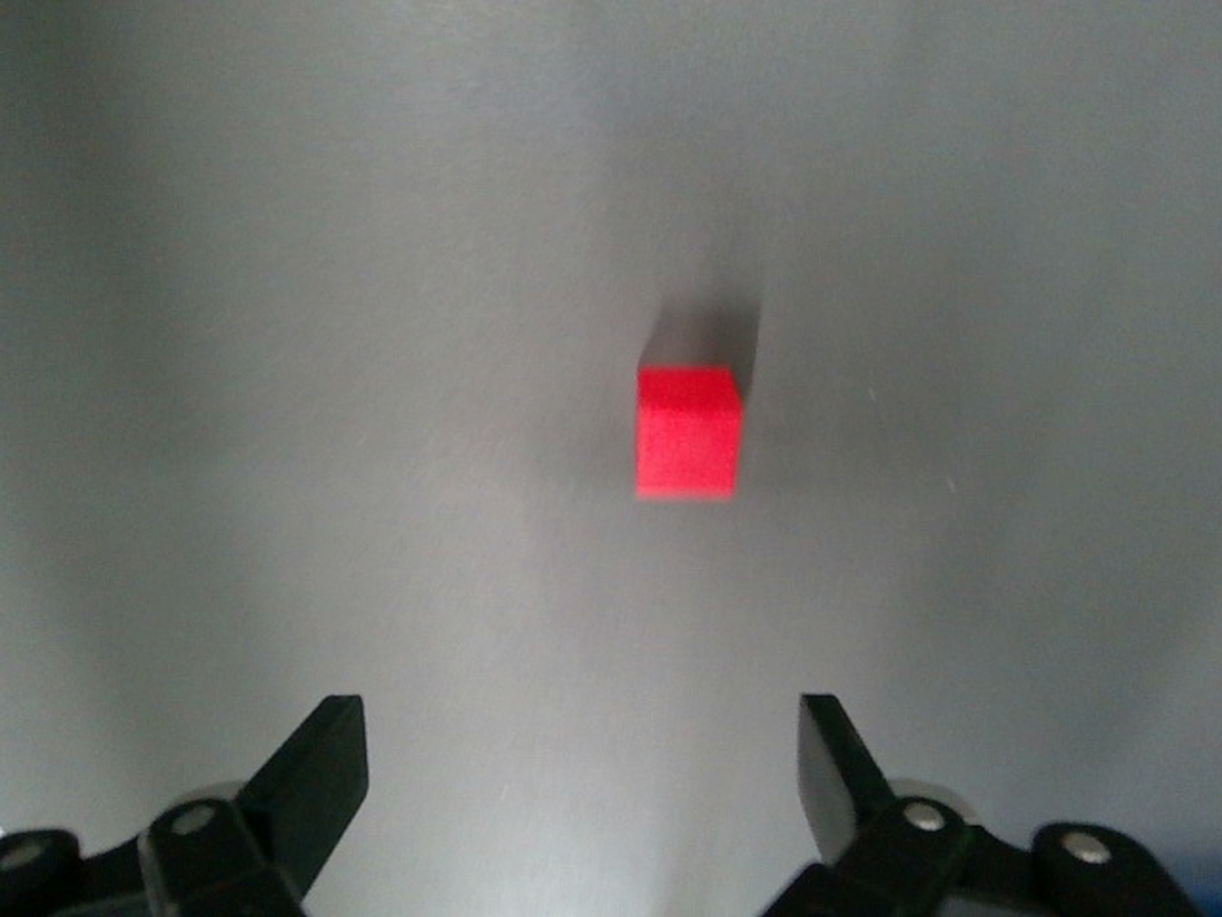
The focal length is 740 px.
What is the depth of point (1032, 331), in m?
0.272
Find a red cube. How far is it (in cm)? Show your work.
Position in the image: (690, 409)
Edges: (636, 432), (739, 432)
Size in the image = 739 - 636 = 103 px
Actual size: about 3.5 cm
Depth = focal length * actual size / size in the image = 740 * 3.5 / 103 = 25.1 cm
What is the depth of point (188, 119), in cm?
23.7
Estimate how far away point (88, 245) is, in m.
0.257
